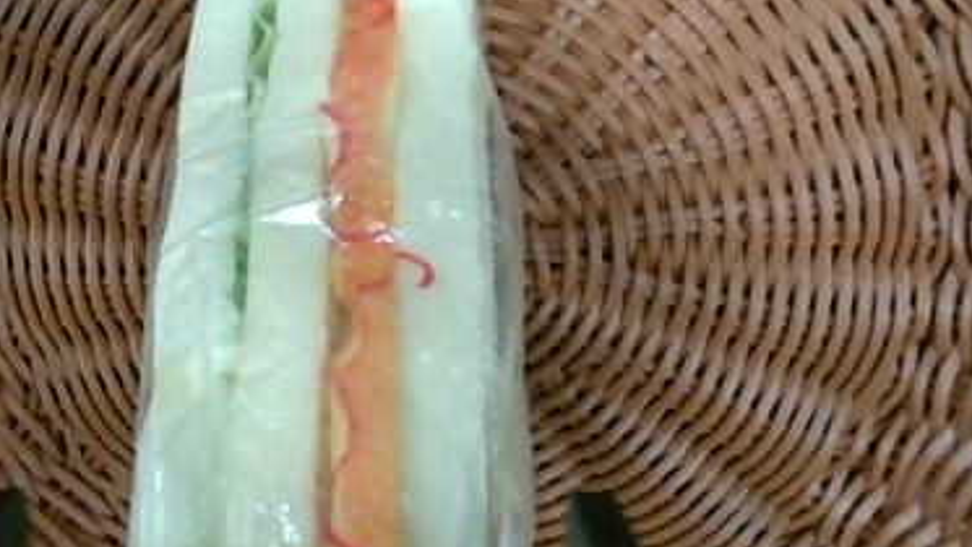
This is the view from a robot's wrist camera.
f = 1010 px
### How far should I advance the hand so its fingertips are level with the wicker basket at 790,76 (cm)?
5.4

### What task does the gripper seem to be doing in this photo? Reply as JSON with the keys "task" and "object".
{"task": "picking up or placing", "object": "wrapped sandwich"}

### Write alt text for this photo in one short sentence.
A plastic-wrapped sandwich with orange and green fillings over a brown woven surface.

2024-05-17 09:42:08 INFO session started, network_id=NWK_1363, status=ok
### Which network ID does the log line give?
NWK_1363

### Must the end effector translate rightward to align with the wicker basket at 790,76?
yes

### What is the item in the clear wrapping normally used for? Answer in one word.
Eating

